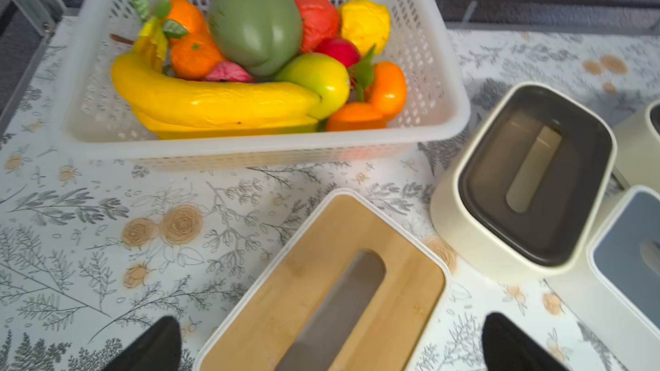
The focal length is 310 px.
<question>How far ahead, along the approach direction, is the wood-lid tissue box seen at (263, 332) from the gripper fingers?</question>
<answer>Around 0.084 m to go.</answer>
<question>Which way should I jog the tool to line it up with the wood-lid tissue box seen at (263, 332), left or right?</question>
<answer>That's left.</answer>
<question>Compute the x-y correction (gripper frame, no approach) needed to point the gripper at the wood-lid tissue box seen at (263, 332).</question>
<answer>Go 0.046 m to the left and 0.124 m down.</answer>
